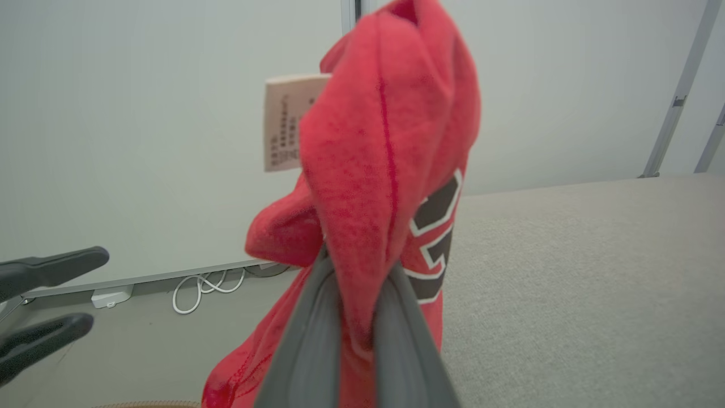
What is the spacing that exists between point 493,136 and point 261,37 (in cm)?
65.1

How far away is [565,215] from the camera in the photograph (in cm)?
41.8

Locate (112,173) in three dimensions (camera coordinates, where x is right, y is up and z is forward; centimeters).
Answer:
(-58.0, 7.3, 63.2)

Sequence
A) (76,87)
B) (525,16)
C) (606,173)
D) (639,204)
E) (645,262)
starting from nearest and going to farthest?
1. (645,262)
2. (639,204)
3. (76,87)
4. (525,16)
5. (606,173)

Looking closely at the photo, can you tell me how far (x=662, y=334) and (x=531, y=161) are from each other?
2.372 ft

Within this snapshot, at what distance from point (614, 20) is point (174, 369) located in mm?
1409

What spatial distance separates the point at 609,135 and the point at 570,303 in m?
0.91

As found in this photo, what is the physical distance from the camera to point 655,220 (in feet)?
1.31

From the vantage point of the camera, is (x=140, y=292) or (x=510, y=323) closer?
(x=510, y=323)

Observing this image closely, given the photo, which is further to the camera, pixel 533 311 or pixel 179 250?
pixel 179 250

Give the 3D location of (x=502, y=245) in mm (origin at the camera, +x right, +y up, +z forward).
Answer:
(188, -55, 363)

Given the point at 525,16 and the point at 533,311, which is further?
the point at 525,16

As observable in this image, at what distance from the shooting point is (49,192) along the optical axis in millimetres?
618

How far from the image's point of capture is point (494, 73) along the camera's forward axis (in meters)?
0.71

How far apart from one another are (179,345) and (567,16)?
1.27 m

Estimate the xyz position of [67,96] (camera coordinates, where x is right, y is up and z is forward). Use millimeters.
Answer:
(-612, 225, 548)

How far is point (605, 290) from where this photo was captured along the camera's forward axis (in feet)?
0.93

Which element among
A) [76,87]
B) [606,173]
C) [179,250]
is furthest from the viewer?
[606,173]

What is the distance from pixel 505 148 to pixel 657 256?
55.0 cm

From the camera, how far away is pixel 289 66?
61.7 cm

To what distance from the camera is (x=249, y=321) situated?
28.37 inches

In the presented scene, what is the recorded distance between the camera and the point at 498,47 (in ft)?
2.24

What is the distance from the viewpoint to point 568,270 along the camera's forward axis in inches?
12.32
